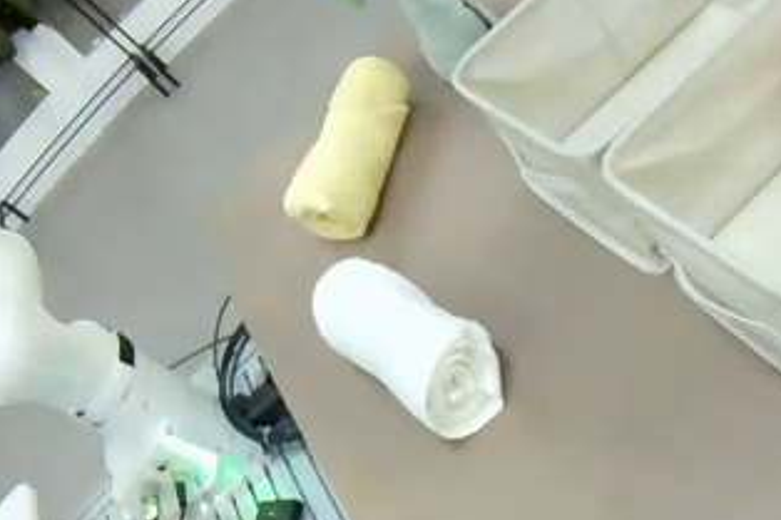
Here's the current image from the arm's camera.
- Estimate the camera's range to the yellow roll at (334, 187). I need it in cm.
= 89
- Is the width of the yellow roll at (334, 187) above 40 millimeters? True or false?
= True
